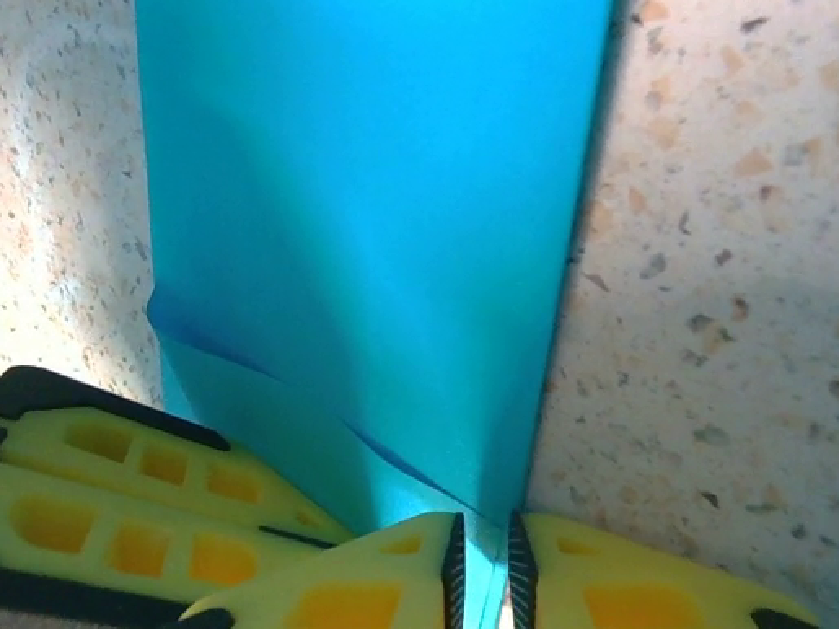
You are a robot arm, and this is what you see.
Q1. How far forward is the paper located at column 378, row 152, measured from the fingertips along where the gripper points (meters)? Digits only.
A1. 0.021

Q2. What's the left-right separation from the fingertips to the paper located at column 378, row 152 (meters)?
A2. left: 0.015

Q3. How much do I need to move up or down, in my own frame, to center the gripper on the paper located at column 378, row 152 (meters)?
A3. up: 0.052

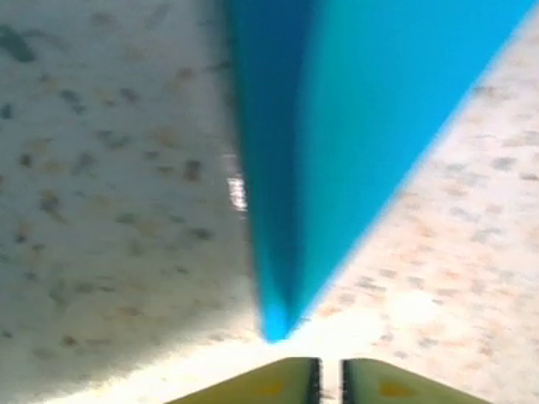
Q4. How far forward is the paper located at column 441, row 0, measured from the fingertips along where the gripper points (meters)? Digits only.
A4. 0.033

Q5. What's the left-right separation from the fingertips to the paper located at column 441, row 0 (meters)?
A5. right: 0.018

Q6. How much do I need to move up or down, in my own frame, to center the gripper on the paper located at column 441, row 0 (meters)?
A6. up: 0.055

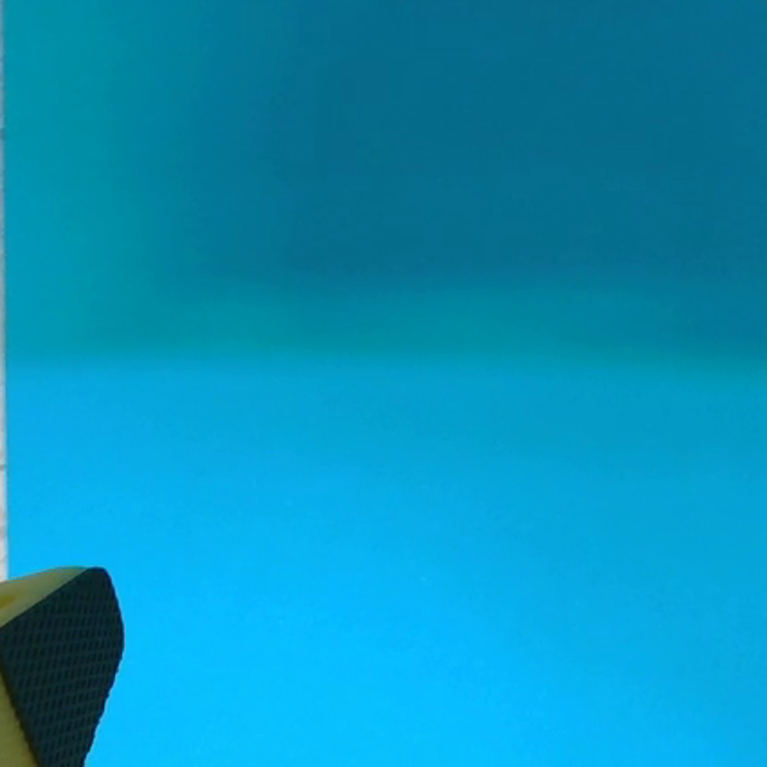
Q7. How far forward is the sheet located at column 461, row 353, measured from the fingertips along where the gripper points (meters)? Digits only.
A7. 0.056

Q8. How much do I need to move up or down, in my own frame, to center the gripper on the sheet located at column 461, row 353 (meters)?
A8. up: 0.009

